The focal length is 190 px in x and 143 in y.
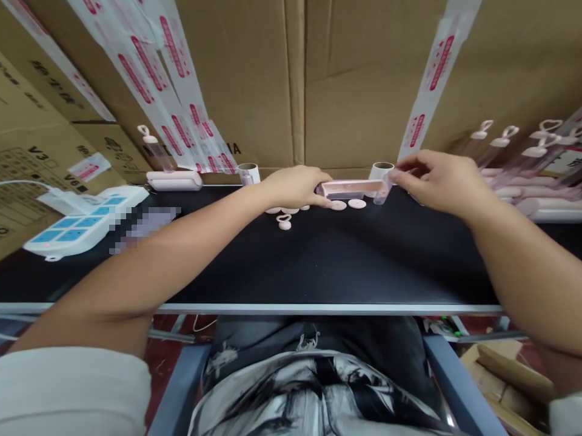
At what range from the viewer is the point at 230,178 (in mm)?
520

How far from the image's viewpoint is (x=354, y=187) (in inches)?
13.88

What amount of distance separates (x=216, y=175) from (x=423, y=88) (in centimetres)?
50.0

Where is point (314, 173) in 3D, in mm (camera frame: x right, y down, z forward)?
(36, -88, 283)

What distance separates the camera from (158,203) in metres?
0.530

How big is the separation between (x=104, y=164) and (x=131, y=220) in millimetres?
197

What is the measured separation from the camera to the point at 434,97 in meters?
0.351

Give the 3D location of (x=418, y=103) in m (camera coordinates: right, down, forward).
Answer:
(0.246, -0.292, 0.362)

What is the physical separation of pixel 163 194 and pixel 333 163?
0.455 metres

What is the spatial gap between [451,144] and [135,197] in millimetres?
749

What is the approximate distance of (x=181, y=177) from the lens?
0.475 metres

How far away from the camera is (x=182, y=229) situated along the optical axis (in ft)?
0.699

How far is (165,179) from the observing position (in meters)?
0.481

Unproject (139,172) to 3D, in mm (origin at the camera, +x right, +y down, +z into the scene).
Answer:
(-389, -156, 505)

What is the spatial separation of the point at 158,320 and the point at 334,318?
3.188 ft

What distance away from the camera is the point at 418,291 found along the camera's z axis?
10.66 inches

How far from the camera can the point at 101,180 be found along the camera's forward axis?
0.480m
